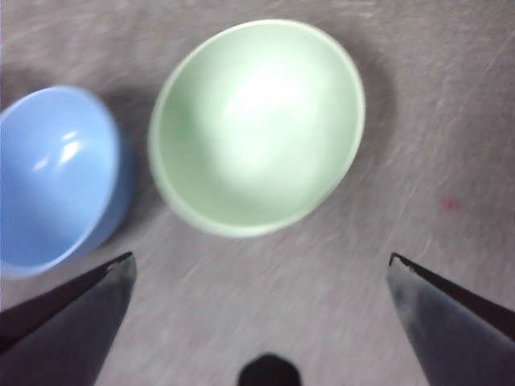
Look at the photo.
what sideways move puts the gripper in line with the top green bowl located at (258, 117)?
Left 0.3 centimetres.
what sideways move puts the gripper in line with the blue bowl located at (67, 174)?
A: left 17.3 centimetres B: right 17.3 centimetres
A
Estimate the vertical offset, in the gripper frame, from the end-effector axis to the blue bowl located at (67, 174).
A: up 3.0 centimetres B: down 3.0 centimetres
B
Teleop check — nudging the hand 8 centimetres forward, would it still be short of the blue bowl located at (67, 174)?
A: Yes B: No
A
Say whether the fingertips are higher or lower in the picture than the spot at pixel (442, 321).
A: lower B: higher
B
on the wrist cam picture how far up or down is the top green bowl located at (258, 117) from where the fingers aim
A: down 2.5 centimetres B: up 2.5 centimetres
B
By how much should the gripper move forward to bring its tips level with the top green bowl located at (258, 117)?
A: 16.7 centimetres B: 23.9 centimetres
A
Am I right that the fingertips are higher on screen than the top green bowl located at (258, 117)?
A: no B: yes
A
